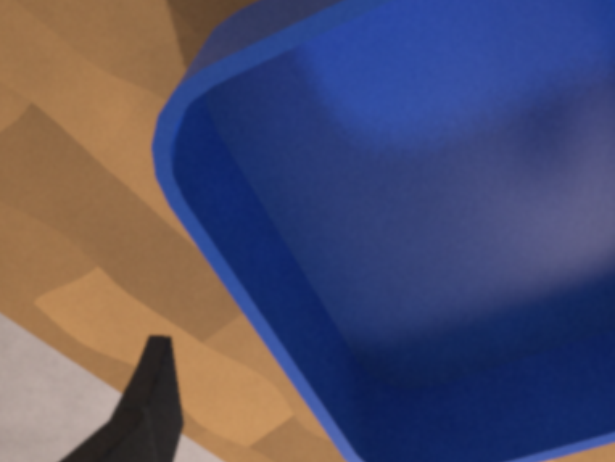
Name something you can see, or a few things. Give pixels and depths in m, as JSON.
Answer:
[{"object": "tray", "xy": [464, 187], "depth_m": 0.188}]

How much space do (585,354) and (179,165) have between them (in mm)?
130

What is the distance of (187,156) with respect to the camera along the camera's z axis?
0.529ft

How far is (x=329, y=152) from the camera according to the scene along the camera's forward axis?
18.6 cm

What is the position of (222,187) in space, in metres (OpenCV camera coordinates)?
(-0.020, -0.010, 0.175)

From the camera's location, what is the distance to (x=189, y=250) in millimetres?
209

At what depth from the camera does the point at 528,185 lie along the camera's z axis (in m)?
0.186

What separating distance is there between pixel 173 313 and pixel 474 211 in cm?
9.6

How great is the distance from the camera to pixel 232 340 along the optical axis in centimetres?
22.5

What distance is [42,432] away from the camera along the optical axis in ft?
3.879

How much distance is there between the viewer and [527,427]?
0.194 metres

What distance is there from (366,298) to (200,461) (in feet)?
3.502

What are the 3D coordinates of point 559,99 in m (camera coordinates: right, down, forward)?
(0.061, -0.032, 0.174)

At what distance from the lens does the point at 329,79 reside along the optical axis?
0.578 ft
